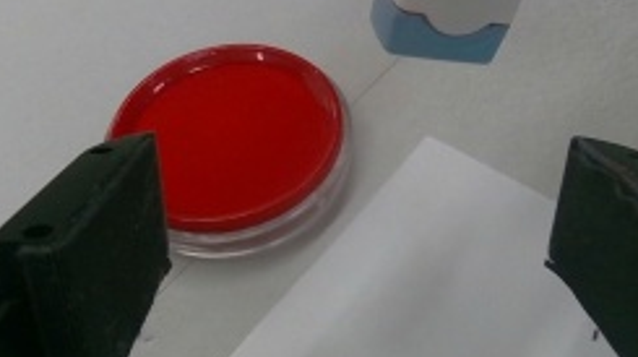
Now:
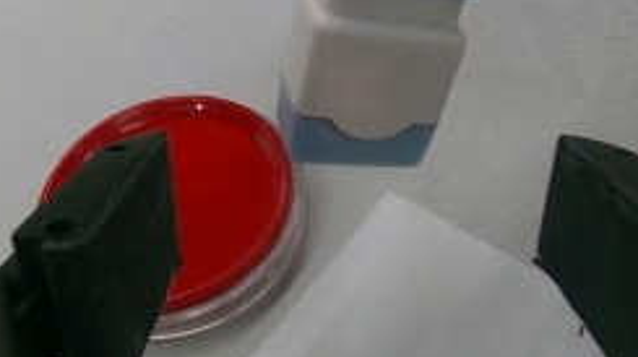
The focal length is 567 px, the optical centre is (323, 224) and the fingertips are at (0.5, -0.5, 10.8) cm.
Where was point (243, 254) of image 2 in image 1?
[298, 182]
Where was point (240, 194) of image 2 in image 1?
[293, 130]
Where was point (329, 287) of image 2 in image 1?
[372, 219]
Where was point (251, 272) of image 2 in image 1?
[306, 198]
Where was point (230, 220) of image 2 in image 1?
[285, 152]
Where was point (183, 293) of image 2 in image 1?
[242, 213]
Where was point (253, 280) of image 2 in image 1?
[308, 205]
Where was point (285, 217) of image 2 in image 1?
[335, 153]
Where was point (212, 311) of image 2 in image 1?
[270, 231]
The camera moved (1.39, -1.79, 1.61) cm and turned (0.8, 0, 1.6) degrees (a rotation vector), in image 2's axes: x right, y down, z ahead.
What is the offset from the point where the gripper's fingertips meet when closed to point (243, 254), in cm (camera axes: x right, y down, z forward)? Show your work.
In image 1: (298, 182)
Lens distortion: small
Corrected for the turn = (298, 182) rotated by (-0.8, 0, -1.6) degrees = (297, 191)
Shift in y = 191 - 254 = -63 px
Pixels from centre = 191 - 224 = -33 px
Depth = (focal length * move down - pixels from centre * move ahead) / shift = (567 * (-1.79) - (-33) * 1.61) / (-63) = (-1014.93 - (-53.13)) / (-63) = -961.8 / (-63) = 15.3 cm
Right of the camera = (x - centre x) * depth / focal length = (243 - 323) * 15.3 / 567 = -2.2 cm
Down from the camera = (y - centre y) * depth / focal length = (254 - 224) * 15.3 / 567 = 0.8 cm
From the fingertips = (right, down, depth) - fingertips = (-2.2, 0.8, 15.3) - (0.5, -0.5, 10.8) = (-2.7, 1.3, 4.5) cm
Between the fingers? no
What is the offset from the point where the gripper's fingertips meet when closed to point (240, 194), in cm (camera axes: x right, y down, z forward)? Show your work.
In image 1: (293, 130)
Lens distortion: small
Corrected for the turn = (293, 130) rotated by (-0.8, 0, -1.6) degrees = (291, 139)
Shift in y = 139 - 194 = -55 px
Pixels from centre = 139 - 224 = -85 px
Depth = (focal length * move down - pixels from centre * move ahead) / shift = (567 * (-1.79) - (-85) * 1.61) / (-55) = (-1014.93 - (-136.85)) / (-55) = -878.08 / (-55) = 16.0 cm
Right of the camera = (x - centre x) * depth / focal length = (240 - 323) * 16.0 / 567 = -2.3 cm
Down from the camera = (y - centre y) * depth / focal length = (194 - 224) * 16.0 / 567 = -0.8 cm
From the fingertips = (right, down, depth) - fingertips = (-2.3, -0.8, 16.0) - (0.5, -0.5, 10.8) = (-2.8, -0.3, 5.2) cm
Between the fingers? no
